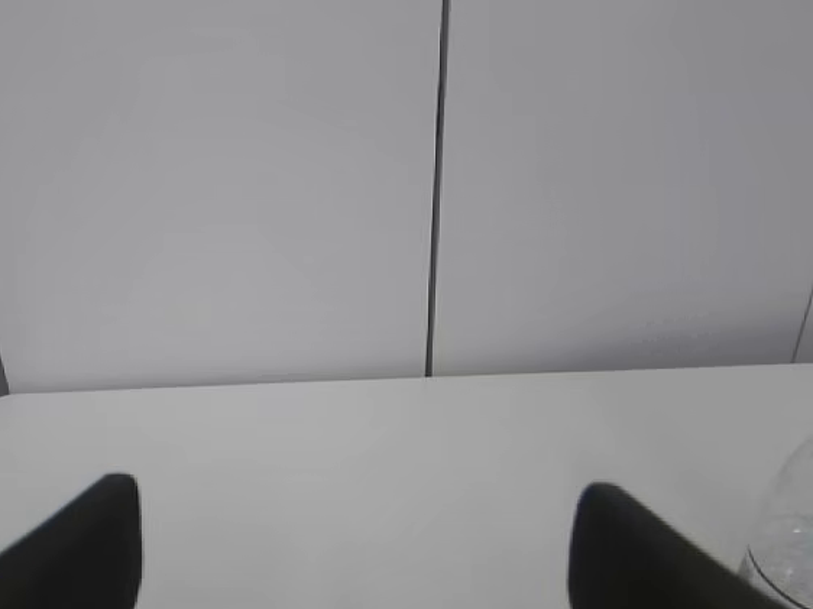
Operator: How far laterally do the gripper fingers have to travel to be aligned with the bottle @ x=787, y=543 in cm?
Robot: Roughly 18.0 cm to the right for the bottle @ x=787, y=543.
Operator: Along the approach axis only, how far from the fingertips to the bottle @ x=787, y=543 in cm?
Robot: Approx. 15.0 cm.
